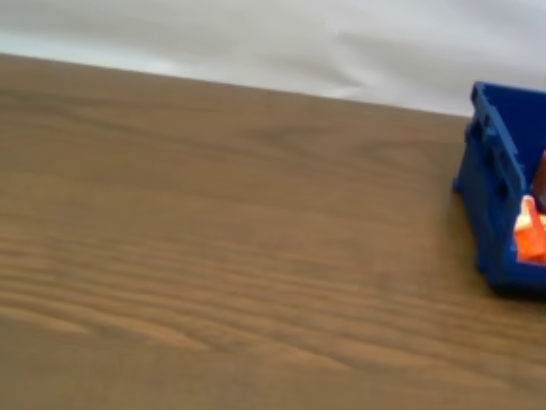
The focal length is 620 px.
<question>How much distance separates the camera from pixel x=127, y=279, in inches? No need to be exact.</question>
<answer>14 inches</answer>
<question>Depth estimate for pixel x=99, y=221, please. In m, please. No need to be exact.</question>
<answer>0.41 meters</answer>
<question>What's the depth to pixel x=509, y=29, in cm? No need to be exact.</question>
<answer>56 centimeters</answer>
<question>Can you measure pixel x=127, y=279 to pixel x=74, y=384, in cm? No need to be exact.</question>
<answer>8 centimeters</answer>
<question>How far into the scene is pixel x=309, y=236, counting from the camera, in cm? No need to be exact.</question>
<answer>42 centimeters</answer>
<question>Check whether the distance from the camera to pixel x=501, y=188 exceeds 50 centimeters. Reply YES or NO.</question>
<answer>NO</answer>
